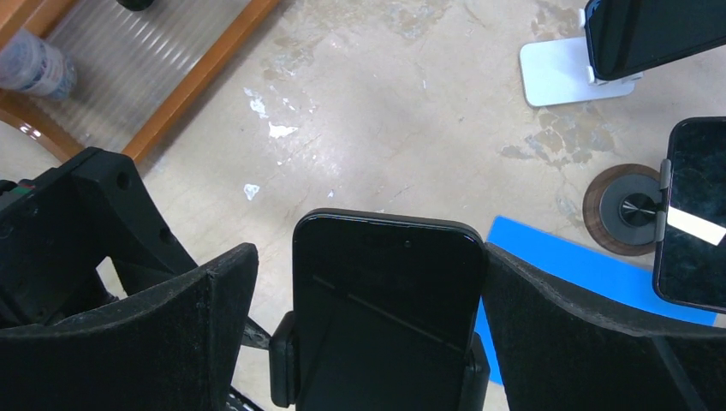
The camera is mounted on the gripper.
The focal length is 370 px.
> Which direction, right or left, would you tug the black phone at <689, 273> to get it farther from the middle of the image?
right
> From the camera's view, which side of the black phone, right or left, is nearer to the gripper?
left
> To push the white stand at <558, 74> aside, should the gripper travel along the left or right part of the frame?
right
